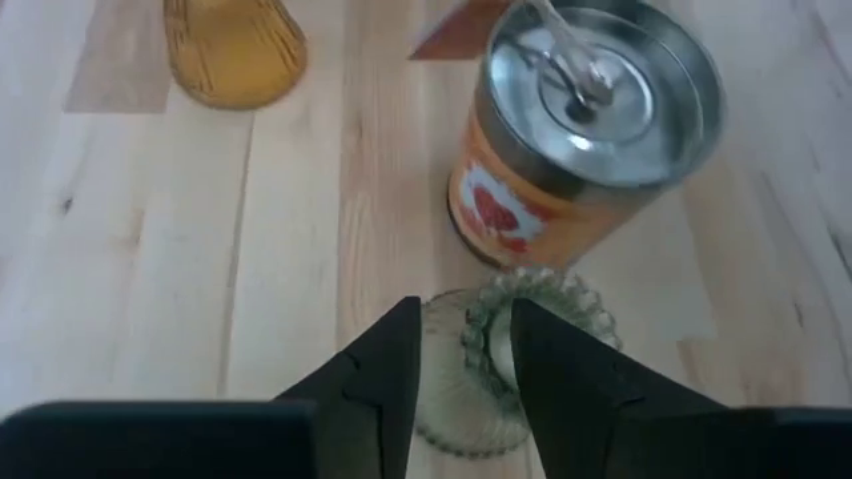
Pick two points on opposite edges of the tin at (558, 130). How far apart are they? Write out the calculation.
Real size ≈ 6.6 cm
Opposite edges: (473, 107), (697, 168)
Size in the image = sqrt((697 - 473)^2 + (168 - 107)^2) = 232 px
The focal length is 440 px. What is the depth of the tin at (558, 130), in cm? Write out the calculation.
Distance from the camera = focal length * real size / size in the image = 440 * 6.6 / 232 = 12.5 cm
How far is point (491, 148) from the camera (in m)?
0.134
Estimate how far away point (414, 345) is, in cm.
8.9
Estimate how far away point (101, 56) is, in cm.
21.8
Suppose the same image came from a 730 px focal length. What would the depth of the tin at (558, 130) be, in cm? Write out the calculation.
Distance from the camera = focal length * real size / size in the image = 730 * 6.6 / 232 = 20.8 cm
